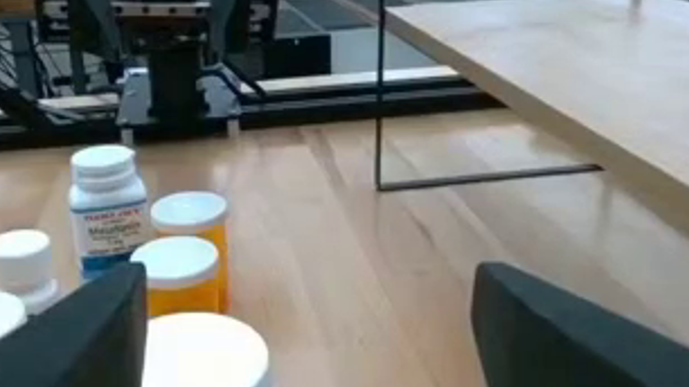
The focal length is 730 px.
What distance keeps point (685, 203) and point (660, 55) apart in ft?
0.554

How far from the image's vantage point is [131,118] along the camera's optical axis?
70.8 cm

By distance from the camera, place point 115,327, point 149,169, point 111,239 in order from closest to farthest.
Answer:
point 115,327 → point 111,239 → point 149,169

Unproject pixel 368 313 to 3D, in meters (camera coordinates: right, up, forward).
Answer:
(0.012, -0.070, 0.431)

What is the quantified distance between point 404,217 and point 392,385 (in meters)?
0.197

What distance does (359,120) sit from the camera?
762mm

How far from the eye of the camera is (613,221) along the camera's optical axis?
543mm

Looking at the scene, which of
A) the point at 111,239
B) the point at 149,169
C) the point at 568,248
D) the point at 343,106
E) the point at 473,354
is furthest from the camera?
the point at 343,106

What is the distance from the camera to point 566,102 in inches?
12.37

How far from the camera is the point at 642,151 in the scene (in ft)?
0.864

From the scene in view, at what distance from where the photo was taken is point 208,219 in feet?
1.317

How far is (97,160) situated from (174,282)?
0.443ft

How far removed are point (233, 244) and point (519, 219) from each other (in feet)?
0.676

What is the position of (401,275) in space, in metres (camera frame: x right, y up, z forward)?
(0.034, -0.052, 0.473)

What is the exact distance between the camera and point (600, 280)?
18.48 inches

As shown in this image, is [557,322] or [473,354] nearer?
[557,322]

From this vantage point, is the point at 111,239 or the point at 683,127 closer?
the point at 683,127

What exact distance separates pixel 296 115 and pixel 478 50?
37.3 cm

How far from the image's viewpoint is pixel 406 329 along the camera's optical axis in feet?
1.369

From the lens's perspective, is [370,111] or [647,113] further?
[370,111]

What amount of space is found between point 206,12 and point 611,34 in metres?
0.287

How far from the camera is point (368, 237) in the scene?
523 millimetres

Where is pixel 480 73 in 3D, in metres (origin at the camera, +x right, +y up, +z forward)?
(0.067, 0.061, 0.382)
